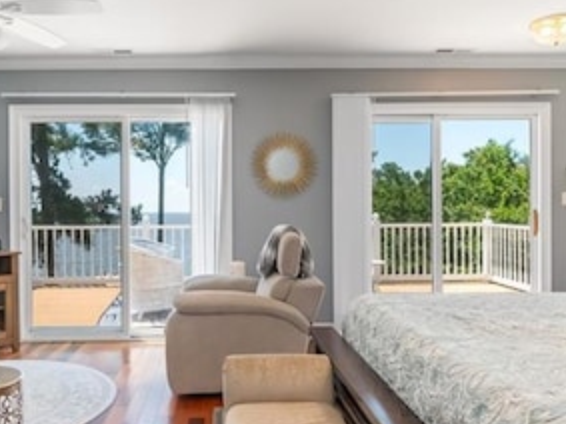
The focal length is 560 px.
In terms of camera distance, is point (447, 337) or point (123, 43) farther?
point (123, 43)

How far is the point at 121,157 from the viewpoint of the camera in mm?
4872

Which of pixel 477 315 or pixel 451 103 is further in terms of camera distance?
pixel 451 103

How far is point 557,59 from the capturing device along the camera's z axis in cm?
514

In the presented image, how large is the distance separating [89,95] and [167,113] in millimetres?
685

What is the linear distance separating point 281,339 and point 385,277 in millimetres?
2855

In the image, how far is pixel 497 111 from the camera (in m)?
5.14

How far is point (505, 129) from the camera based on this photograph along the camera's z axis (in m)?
5.28

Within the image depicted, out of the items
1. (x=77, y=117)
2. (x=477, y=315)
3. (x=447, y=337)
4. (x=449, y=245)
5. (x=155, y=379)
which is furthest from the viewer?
(x=449, y=245)

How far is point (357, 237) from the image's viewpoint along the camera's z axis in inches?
195

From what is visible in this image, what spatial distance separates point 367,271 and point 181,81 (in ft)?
7.65

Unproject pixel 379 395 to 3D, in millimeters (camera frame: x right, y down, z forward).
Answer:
(331, 650, 2017)

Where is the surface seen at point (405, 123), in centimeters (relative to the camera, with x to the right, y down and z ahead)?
(107, -80, 519)

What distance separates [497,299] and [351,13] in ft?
6.97

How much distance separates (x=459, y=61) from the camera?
5.08 metres

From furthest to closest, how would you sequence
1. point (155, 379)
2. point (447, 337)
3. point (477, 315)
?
point (155, 379), point (477, 315), point (447, 337)

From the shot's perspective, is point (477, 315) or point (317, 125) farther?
point (317, 125)

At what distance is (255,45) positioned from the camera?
451 cm

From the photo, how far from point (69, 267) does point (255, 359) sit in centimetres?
332

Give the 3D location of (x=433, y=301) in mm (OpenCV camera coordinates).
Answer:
(671, 408, 2628)

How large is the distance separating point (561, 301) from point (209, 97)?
3155 millimetres

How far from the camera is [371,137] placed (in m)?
4.99

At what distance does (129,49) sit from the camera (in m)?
4.53
